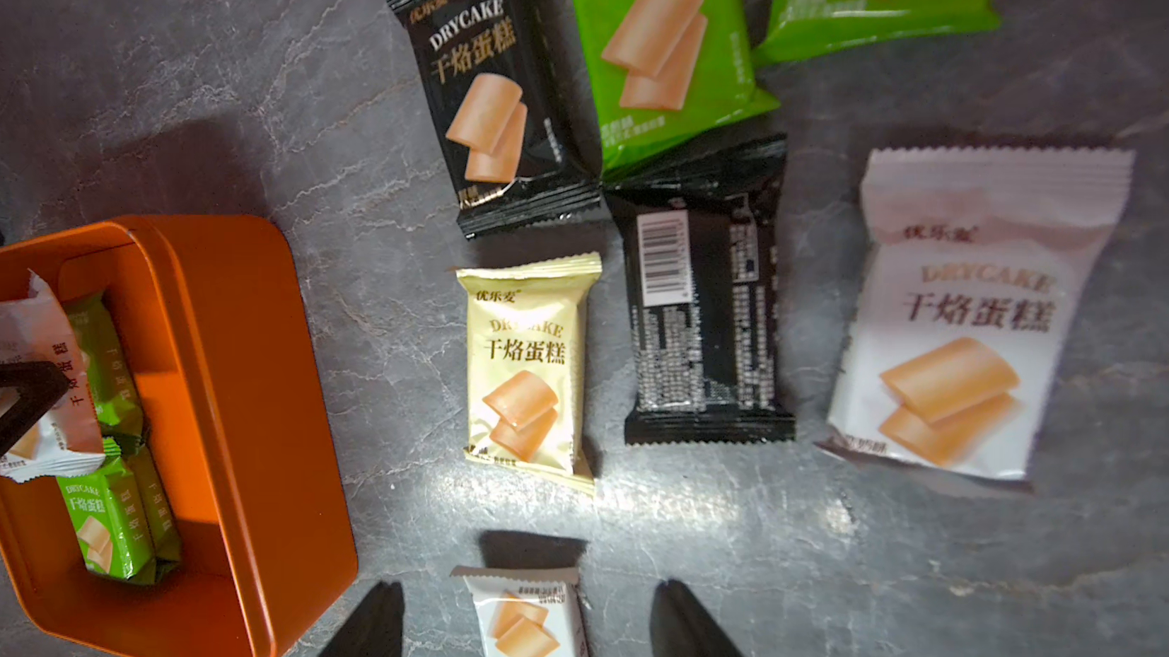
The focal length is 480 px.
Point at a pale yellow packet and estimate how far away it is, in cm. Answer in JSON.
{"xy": [527, 302], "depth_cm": 16.7}
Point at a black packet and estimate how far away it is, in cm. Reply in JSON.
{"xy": [692, 211], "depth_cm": 14.5}
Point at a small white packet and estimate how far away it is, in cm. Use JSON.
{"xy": [8, 331], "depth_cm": 21.5}
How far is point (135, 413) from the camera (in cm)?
27.2
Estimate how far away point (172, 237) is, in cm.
17.3
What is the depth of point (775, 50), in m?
0.13
